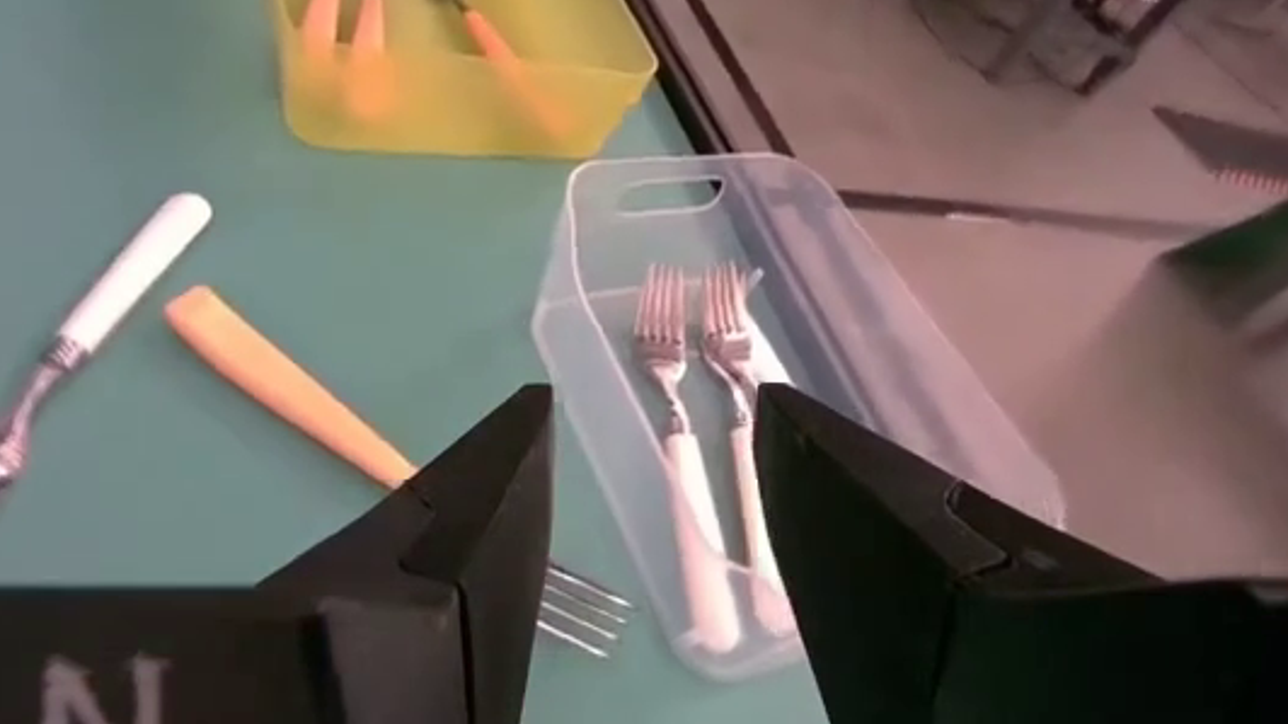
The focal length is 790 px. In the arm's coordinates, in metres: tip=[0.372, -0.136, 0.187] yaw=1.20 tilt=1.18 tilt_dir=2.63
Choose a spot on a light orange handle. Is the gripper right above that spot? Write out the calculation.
Light orange handle: pixel (207, 323)
Where the gripper would land: below the image
Gap right in the image ~ -0.106 m
Gap up in the image ~ 0.131 m
Image right, in the arm's axes = (cos(yaw), sin(yaw)) = (cos(1.20), sin(1.20)) = (0.362, 0.932)
Image up, in the arm's axes = (-sin(yaw), cos(yaw)) = (-0.932, 0.362)
Move = gap right * image right + gap up * image up = -0.106 * (0.362, 0.932) + 0.131 * (-0.932, 0.362) = (-0.160, -0.051) m
Goal = tip + move = (0.372, -0.136) + (-0.160, -0.051) = (0.212, -0.187) m
Length of the move = sqrt((-0.160)**2 + (-0.051)**2) = 0.168 m
Lined up (within 0.02 m)? 0.168 >= 0.02, so no
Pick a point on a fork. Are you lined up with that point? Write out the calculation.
Fork: pixel (659, 308)
Where the gripper would land: below the image
Gap right in the image ~ 0.075 m
Gap up in the image ~ 0.196 m
Image right, in the arm's axes = (cos(yaw), sin(yaw)) = (cos(1.20), sin(1.20)) = (0.362, 0.932)
Image up, in the arm's axes = (-sin(yaw), cos(yaw)) = (-0.932, 0.362)
Move = gap right * image right + gap up * image up = 0.075 * (0.362, 0.932) + 0.196 * (-0.932, 0.362) = (-0.156, 0.141) m
Goal = tip + move = (0.372, -0.136) + (-0.156, 0.141) = (0.216, 0.005) m
Length of the move = sqrt((-0.156)**2 + 0.141**2) = 0.210 m
Lined up (within 0.02 m)? 0.210 >= 0.02, so no
